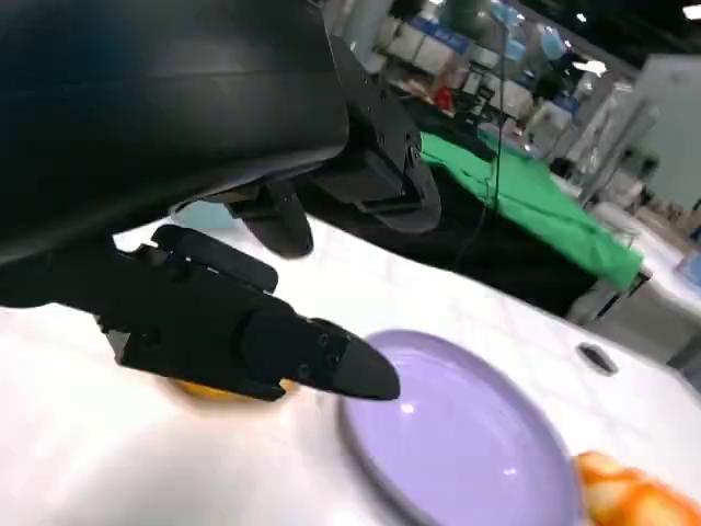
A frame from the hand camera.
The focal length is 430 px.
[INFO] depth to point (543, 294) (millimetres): 885
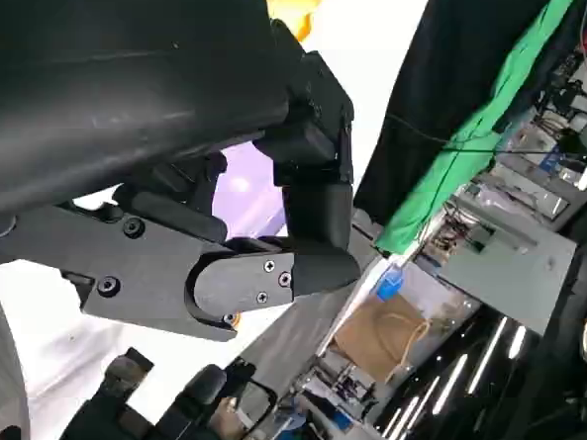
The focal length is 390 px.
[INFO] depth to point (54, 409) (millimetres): 337
